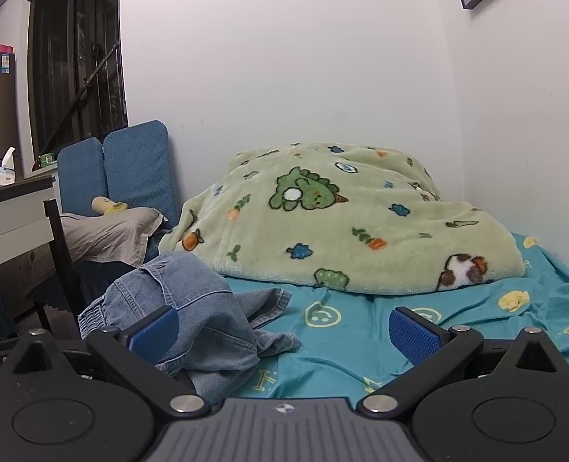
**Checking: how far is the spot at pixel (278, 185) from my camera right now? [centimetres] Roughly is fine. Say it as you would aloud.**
eighty-five centimetres

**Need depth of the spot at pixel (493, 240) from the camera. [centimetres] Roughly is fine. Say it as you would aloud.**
fifty-eight centimetres

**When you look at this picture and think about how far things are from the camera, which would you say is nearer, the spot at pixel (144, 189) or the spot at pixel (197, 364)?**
the spot at pixel (197, 364)

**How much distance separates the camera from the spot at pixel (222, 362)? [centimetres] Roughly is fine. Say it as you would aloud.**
thirty-six centimetres

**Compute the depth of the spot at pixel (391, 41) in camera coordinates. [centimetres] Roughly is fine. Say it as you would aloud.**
one hundred twelve centimetres

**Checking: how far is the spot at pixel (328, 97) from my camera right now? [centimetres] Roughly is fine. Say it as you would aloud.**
one hundred twenty-two centimetres

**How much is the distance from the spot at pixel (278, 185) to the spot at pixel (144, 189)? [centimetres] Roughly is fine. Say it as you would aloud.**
seventy-six centimetres

